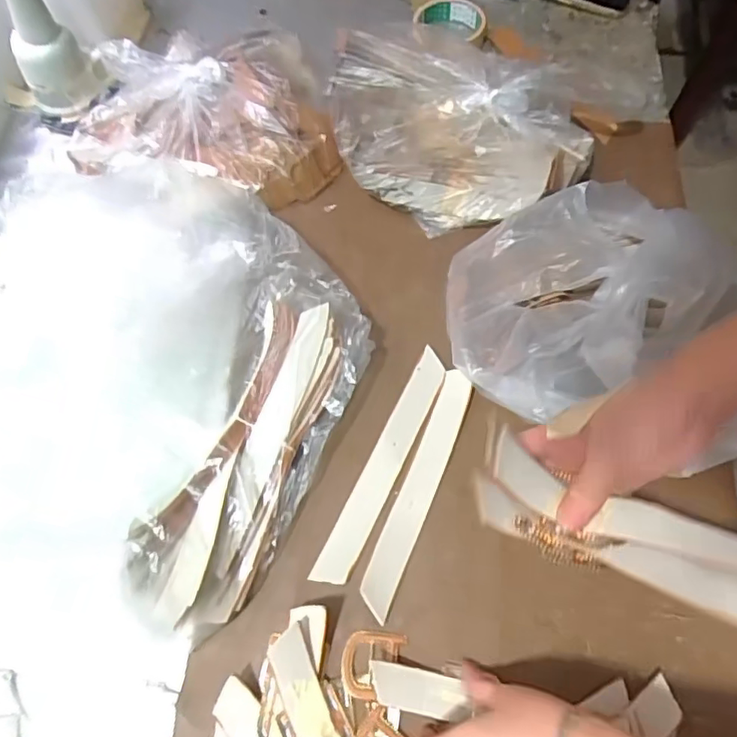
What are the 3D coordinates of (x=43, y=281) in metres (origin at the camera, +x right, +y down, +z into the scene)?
(-0.321, -0.087, 0.570)

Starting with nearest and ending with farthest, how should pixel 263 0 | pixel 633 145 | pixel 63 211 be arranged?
pixel 63 211 < pixel 633 145 < pixel 263 0

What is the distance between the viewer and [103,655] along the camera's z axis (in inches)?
18.22

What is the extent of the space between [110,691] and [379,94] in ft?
2.054

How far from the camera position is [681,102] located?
1.359m

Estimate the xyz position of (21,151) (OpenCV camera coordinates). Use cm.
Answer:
(-41.2, -25.8, 68.3)

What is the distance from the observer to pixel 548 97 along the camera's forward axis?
61.0 centimetres

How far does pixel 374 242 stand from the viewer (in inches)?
24.60

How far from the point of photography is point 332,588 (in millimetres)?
483

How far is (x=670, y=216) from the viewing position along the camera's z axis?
0.491 metres

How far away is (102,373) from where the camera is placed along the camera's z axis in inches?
20.37

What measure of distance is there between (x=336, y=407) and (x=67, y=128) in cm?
50.8

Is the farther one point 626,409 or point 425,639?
point 425,639

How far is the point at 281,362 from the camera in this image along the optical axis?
1.712 ft

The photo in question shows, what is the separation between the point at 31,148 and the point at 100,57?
138 millimetres

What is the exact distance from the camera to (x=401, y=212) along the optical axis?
0.640m

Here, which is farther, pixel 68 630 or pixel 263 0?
pixel 263 0

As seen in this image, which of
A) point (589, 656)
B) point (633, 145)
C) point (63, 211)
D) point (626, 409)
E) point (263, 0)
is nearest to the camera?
point (626, 409)

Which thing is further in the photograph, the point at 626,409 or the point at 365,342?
the point at 365,342

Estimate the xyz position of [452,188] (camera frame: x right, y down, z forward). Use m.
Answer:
(0.090, -0.192, 0.613)

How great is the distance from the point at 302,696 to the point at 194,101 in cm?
59.2

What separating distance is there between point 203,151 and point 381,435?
37.6cm

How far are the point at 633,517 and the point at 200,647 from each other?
342 millimetres
